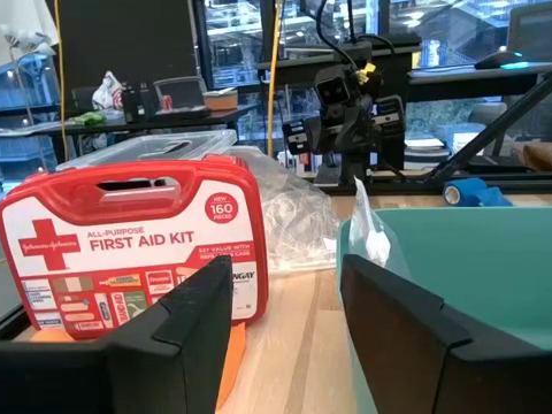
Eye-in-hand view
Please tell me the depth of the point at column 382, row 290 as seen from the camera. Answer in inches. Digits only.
3.2

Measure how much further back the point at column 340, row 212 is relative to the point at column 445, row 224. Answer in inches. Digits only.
13.4

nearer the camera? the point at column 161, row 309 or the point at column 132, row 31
point at column 161, row 309

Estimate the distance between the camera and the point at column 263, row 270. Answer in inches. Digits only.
14.3

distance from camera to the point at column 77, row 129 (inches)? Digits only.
90.3

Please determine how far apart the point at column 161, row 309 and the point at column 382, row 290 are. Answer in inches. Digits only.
1.8

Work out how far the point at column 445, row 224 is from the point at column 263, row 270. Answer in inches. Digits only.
6.6

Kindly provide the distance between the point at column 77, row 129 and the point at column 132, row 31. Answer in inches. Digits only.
60.4

